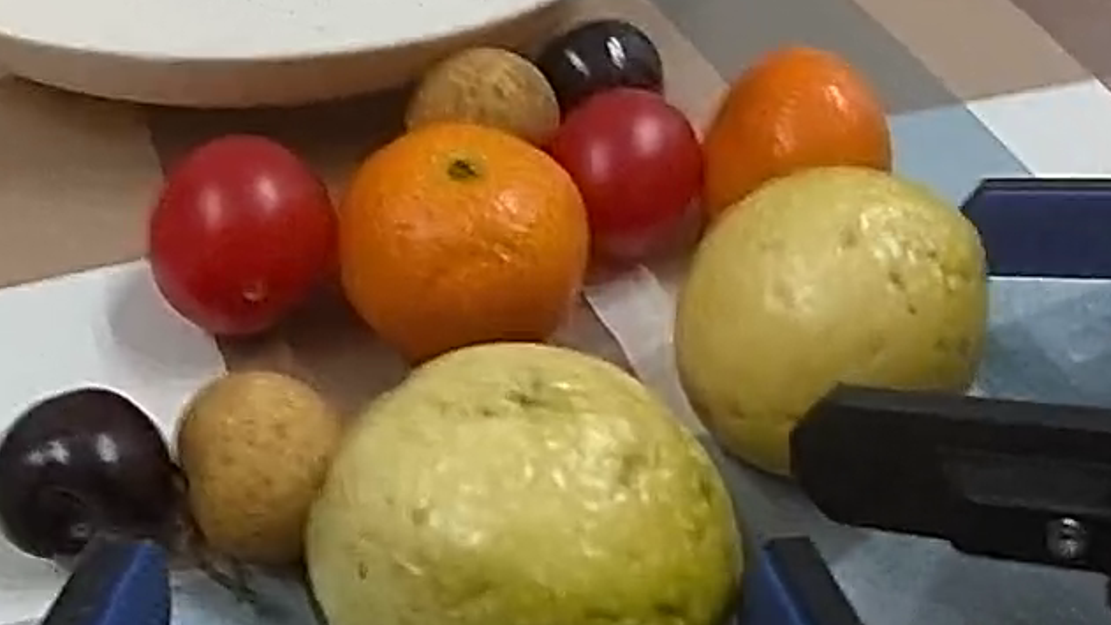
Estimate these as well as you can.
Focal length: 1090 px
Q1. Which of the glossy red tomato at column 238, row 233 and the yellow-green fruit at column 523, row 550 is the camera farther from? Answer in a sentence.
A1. The glossy red tomato is the more distant one.

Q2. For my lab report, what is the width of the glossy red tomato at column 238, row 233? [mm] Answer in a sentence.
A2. That'd be about 34mm.

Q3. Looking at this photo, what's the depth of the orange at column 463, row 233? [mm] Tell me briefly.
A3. Somewhere near 181mm.

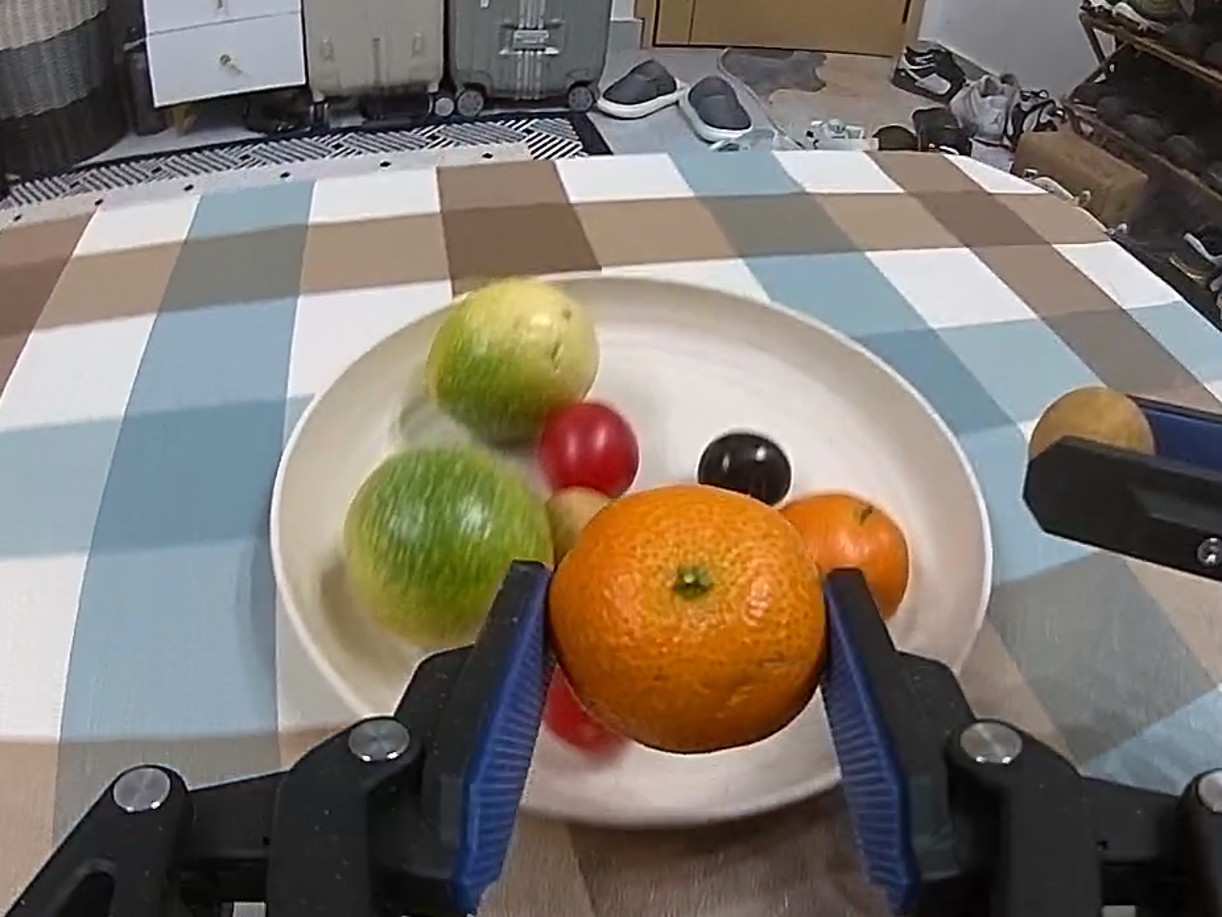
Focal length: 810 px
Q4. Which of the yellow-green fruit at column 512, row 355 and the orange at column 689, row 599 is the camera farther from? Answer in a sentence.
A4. The yellow-green fruit is the more distant one.

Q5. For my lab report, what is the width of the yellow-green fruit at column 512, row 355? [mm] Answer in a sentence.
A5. That'd be about 56mm.

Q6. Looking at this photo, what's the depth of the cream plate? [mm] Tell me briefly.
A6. Somewhere near 327mm.

